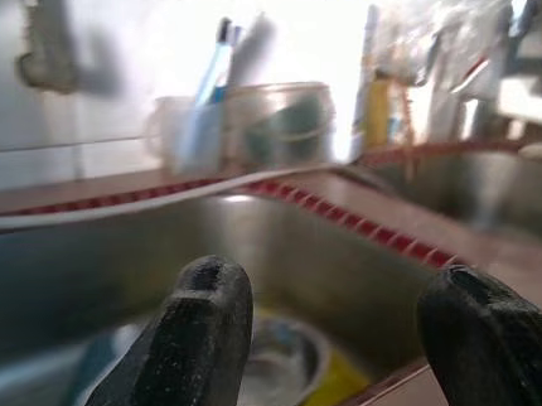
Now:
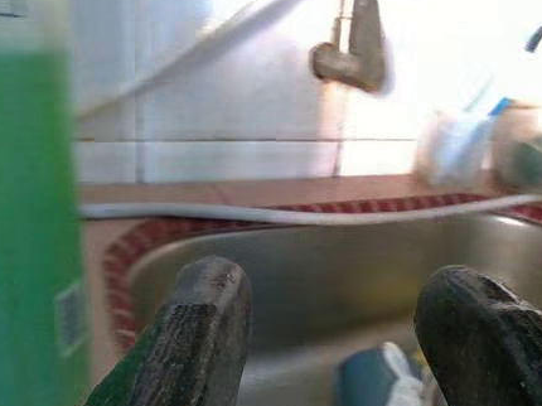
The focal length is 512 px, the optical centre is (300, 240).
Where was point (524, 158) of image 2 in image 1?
[251, 140]
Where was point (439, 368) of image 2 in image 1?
on the gripper
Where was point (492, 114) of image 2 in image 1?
[211, 103]
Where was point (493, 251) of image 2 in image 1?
[243, 228]
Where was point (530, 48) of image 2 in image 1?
[221, 39]
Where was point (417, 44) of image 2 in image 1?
[134, 46]
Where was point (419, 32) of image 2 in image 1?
[132, 35]
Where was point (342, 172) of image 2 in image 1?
[86, 173]
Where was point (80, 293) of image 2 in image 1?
out of view
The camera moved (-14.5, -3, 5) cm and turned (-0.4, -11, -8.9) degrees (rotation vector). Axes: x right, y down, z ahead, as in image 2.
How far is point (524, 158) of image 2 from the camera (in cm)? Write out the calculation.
In image 1: (251, 140)
Lens distortion: small
With the camera's turn undone = (251, 140) rotated by (0.4, 11, 8.9) degrees = (366, 137)
Disparity in x = 366 − 524 = -158 px
Pixels from centre = 366 − 300 = 66 px
Depth = (focal length × move right − pixels from centre × move ahead) ÷ disparity = (512 × (-14.5) − 66 × 5) ÷ (-158) = (-7424 − 330) ÷ (-158) = -7754 ÷ (-158) = 49.1 cm
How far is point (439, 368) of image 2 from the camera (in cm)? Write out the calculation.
In image 1: it moves with the camera, so can't triangulate
Depth by eye ≈ 9.7 cm
